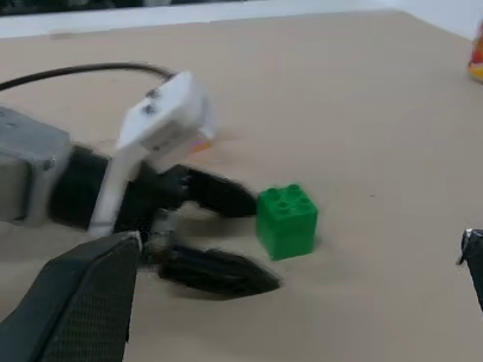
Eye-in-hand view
width (the studded green cube at pixel column 288, row 215) = 0.041 m
the studded green cube at pixel column 288, row 215 depth from viewpoint = 0.293 m
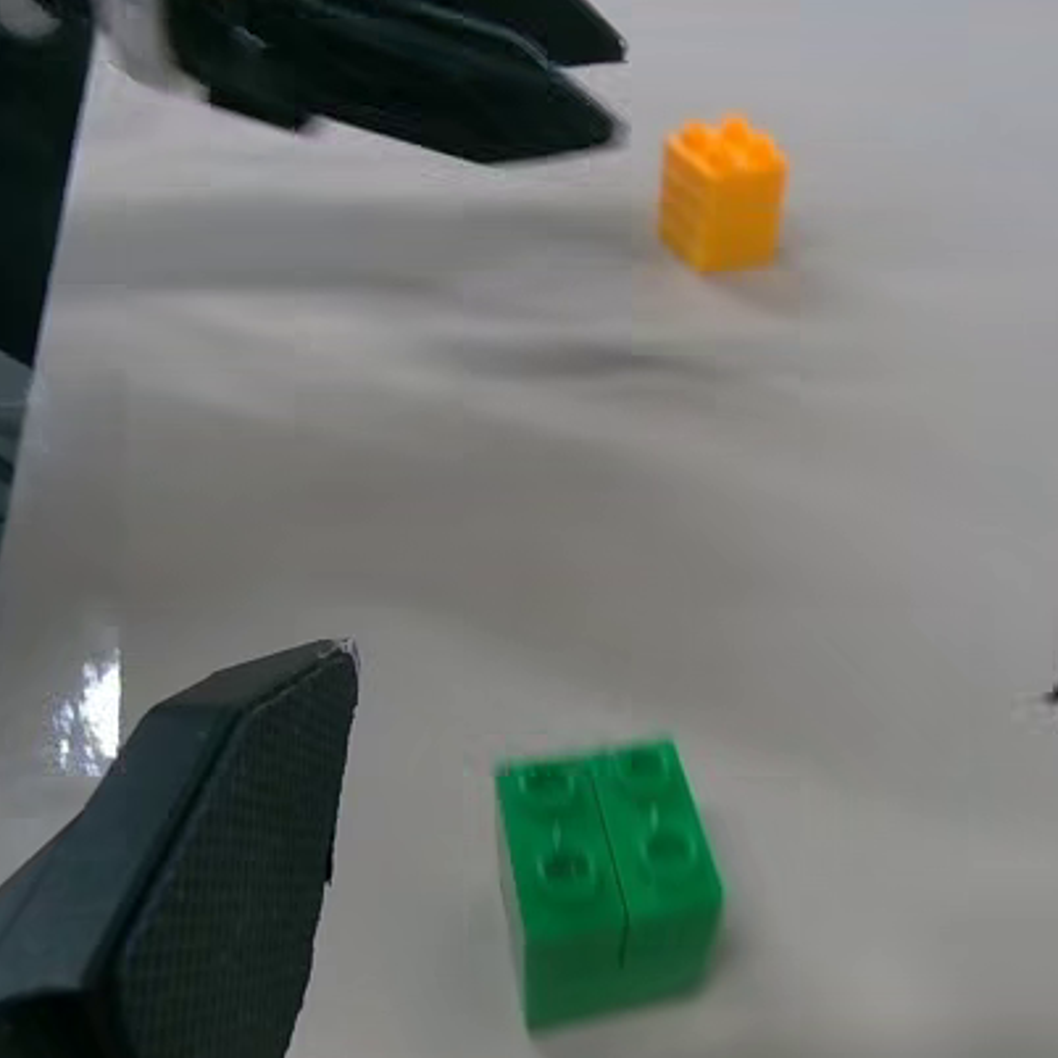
the studded green cube at pixel column 611, row 880 depth from viewpoint = 0.157 m
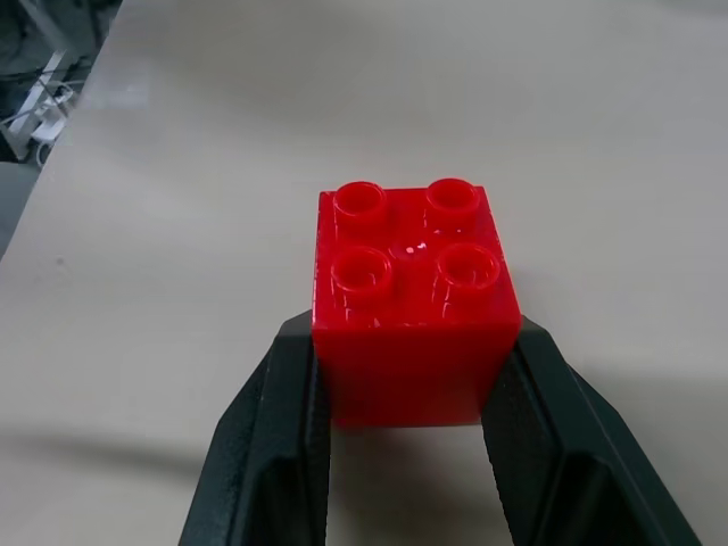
the red cube at pixel column 415, row 319 depth from viewpoint = 0.067 m
